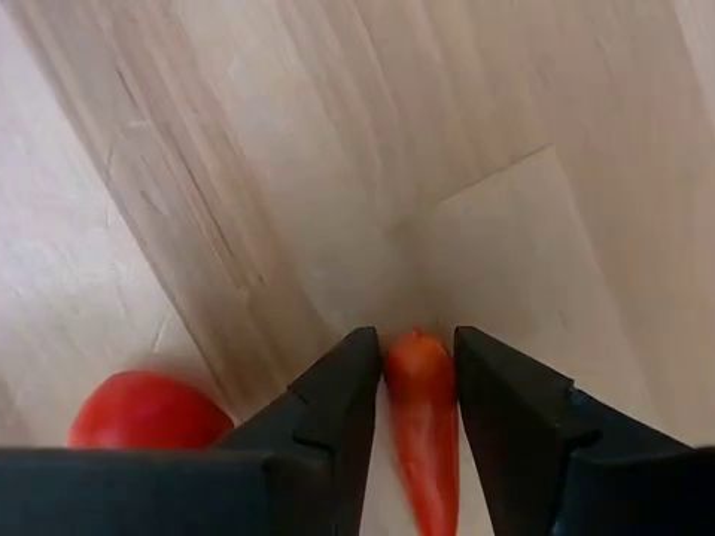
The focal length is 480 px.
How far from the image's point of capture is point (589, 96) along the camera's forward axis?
11.3 cm

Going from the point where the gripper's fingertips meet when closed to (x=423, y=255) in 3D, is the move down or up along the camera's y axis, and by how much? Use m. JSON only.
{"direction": "up", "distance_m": 0.023}

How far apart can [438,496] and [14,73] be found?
11.5 centimetres

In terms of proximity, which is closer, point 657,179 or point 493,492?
point 493,492

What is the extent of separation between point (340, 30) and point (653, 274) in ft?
0.32

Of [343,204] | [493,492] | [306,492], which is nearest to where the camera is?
[306,492]

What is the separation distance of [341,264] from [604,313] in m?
0.07

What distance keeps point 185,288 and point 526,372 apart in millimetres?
66

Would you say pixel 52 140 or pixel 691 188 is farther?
pixel 691 188

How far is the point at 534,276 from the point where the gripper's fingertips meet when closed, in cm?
3.4

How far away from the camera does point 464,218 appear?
4.25 inches

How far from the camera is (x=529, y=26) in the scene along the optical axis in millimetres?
108

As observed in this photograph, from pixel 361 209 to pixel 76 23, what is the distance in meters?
0.06

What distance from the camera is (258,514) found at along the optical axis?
0.04 m

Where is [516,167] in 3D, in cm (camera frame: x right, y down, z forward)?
(3.6, -2.3, 11.0)

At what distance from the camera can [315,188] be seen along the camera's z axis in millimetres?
100

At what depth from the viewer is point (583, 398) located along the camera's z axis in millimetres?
70

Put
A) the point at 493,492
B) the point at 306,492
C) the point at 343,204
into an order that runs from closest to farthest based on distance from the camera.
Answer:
1. the point at 306,492
2. the point at 493,492
3. the point at 343,204

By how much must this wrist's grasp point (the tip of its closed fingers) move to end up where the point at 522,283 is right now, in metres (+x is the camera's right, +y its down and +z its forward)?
(0.026, -0.016, 0.003)

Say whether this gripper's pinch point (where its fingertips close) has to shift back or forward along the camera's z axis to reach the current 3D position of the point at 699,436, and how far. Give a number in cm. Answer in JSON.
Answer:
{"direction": "forward", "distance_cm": 1.9}

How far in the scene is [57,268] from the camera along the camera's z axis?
0.09 m

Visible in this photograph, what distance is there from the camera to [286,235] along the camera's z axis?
100 millimetres

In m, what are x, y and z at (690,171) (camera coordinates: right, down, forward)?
(0.085, -0.025, 0.121)

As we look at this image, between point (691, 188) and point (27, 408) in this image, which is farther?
point (691, 188)

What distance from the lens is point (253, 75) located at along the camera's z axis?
9.6 cm

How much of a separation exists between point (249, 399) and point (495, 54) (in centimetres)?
9.2

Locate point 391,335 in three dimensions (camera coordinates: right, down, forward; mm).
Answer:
(7, 15, 106)
